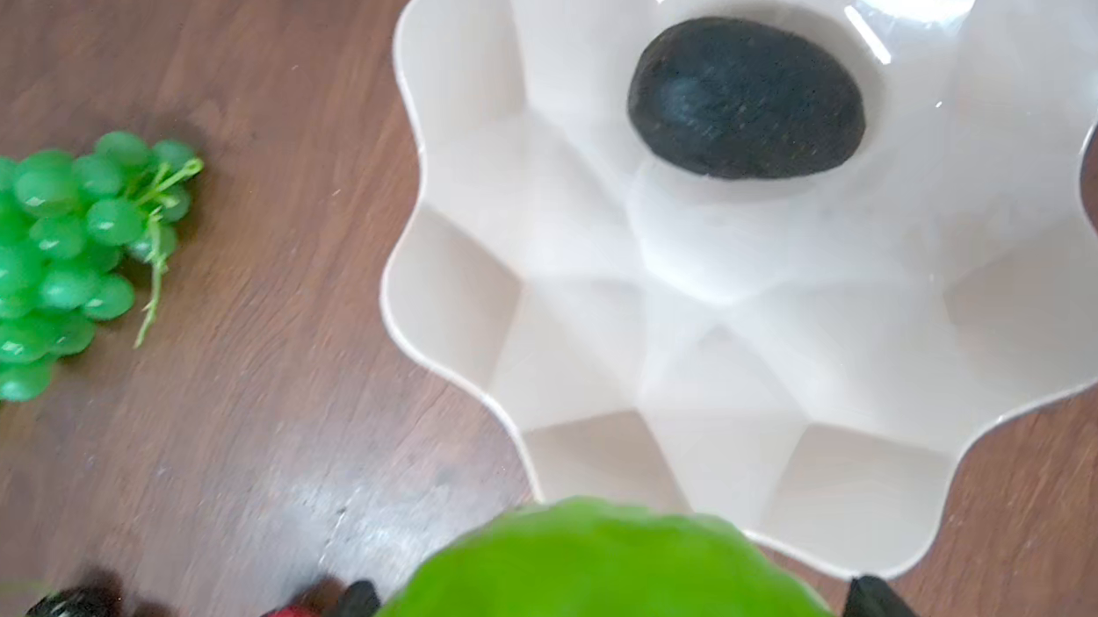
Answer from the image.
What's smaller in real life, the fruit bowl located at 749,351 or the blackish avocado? the blackish avocado
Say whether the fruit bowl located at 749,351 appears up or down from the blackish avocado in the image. down
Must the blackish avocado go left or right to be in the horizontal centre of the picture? left
